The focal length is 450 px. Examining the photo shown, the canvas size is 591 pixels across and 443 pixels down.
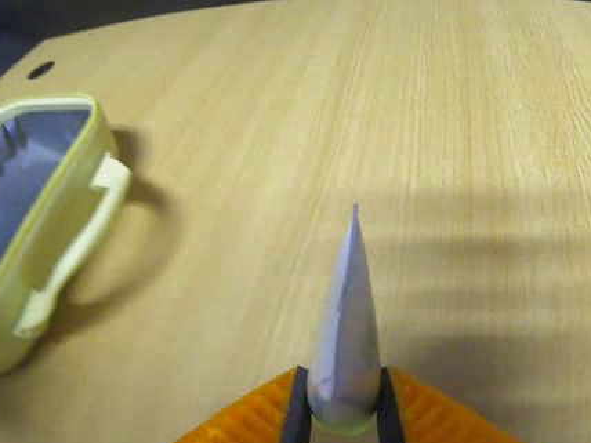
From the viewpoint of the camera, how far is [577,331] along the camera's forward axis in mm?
221

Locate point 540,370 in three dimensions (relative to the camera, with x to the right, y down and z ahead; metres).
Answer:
(0.139, 0.101, 0.215)

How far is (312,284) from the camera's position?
0.285 metres

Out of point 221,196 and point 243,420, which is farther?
point 221,196

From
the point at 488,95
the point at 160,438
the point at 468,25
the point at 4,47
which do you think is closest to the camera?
the point at 160,438

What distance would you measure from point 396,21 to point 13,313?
50.6cm

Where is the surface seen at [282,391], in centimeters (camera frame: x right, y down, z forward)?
(-0.5, 6.2, 13.4)

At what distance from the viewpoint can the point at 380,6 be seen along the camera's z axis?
489mm

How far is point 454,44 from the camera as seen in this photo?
0.413 metres

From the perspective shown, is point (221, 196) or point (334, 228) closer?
point (334, 228)

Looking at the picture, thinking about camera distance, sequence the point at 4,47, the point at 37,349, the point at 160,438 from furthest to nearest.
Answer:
the point at 4,47 → the point at 37,349 → the point at 160,438

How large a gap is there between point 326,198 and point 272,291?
0.298 ft

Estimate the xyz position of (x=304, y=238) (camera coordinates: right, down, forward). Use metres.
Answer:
(0.006, 0.013, 0.309)

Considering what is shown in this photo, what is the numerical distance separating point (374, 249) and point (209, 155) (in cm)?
18.1

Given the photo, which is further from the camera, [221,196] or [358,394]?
[221,196]

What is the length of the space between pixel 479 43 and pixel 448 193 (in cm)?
23.6

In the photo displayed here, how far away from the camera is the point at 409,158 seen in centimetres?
33.4

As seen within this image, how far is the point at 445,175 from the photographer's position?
0.316m

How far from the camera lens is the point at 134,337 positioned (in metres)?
0.286

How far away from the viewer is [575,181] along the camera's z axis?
285 millimetres

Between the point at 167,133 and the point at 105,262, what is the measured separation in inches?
6.47

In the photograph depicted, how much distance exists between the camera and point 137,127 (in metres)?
0.435

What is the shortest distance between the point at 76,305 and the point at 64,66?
48.3 centimetres
